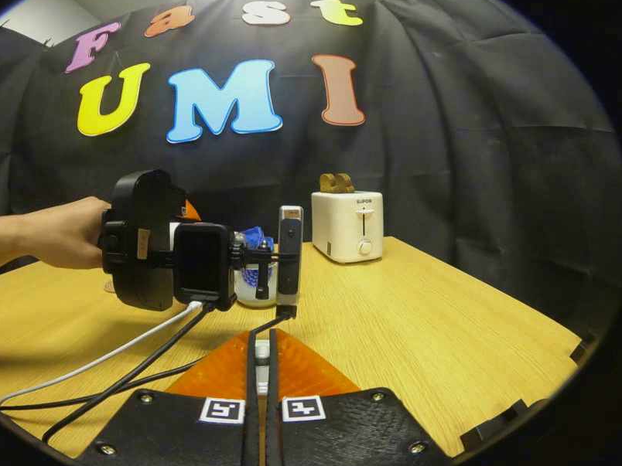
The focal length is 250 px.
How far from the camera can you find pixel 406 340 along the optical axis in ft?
0.786

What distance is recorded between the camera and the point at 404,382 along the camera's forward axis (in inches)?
6.78

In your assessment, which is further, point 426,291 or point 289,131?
point 289,131

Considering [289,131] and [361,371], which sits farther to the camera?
[289,131]

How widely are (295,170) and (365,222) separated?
1.016 feet

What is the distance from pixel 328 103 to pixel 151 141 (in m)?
0.576

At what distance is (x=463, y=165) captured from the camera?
2.072ft

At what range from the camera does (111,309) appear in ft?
0.914

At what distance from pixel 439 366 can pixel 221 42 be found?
1053 mm

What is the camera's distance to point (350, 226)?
511 mm

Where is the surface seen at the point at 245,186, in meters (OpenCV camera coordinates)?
(-0.187, -0.154, 0.687)

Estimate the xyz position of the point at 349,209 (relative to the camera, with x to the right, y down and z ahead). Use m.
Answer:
(0.080, -0.055, 0.502)

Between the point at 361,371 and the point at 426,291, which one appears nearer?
the point at 361,371

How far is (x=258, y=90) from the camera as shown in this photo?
63.2 cm

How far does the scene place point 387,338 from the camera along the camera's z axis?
0.817ft

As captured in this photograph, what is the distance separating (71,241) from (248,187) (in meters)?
0.582

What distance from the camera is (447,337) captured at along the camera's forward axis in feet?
0.756

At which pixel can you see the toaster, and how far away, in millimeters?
(347,225), 510 millimeters
